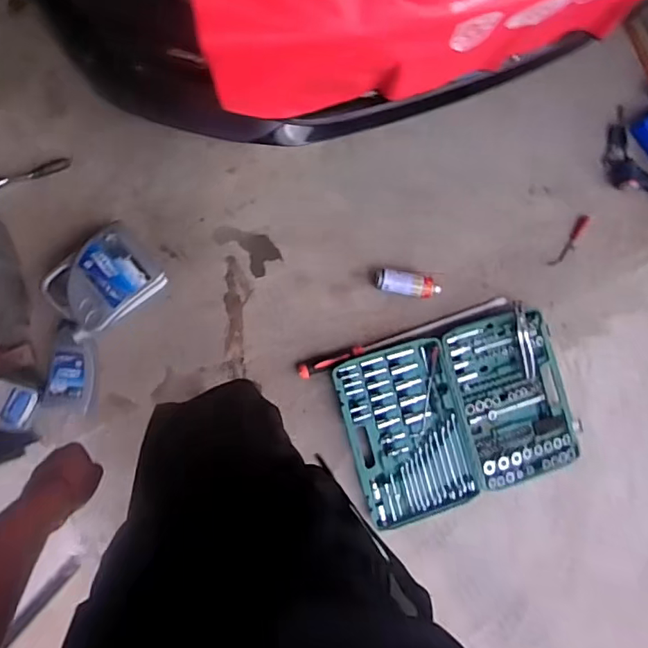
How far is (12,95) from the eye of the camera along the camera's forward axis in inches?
54.28

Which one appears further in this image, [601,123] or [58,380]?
[601,123]

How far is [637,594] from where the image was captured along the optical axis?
1.767 meters

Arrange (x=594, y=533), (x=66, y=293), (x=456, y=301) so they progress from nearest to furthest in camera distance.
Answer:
(x=66, y=293) → (x=456, y=301) → (x=594, y=533)

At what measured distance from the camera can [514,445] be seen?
5.062 feet

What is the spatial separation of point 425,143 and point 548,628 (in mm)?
1595

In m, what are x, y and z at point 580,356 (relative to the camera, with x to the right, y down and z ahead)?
(0.771, 0.084, 1.622)

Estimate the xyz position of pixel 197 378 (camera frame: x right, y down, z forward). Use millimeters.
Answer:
(-348, 139, 1412)

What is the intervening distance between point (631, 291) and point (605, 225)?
0.692 feet

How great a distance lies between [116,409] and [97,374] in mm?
107

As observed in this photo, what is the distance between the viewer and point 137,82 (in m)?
0.970

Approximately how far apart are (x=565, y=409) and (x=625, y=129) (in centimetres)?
90.5

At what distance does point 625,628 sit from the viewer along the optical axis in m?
1.791

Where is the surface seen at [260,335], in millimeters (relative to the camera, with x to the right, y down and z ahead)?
(-183, 25, 1447)

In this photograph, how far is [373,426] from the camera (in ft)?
4.756

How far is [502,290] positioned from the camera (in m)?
1.561

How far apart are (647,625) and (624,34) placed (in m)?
1.875

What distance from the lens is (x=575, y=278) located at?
160.0 cm

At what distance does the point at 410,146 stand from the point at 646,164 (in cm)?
72.7

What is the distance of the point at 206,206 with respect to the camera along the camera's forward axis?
1453 mm

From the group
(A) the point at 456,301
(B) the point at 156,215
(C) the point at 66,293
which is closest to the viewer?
(C) the point at 66,293

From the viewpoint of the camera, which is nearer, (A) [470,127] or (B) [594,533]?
(A) [470,127]
